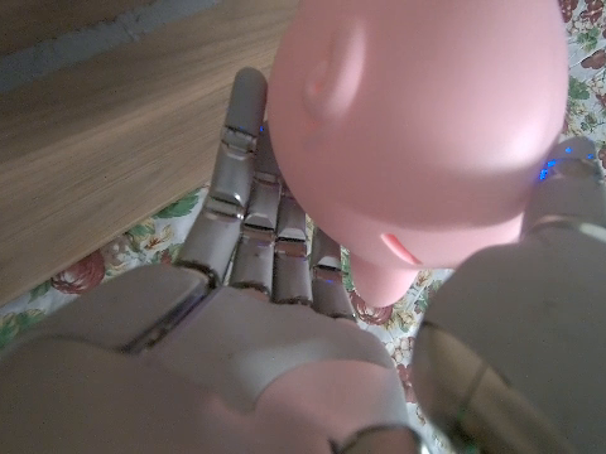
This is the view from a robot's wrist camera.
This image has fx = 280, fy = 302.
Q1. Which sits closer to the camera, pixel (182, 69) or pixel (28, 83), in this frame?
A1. Pixel (28, 83) is in front.

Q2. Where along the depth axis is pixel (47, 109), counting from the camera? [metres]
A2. It's about 0.230 metres away.

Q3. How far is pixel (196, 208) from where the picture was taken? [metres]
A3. Looks like 0.458 metres.

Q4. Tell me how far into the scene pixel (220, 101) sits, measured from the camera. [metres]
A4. It's 0.332 metres away.

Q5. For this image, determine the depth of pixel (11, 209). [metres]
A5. About 0.283 metres.

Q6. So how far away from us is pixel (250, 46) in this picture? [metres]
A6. 0.294 metres.

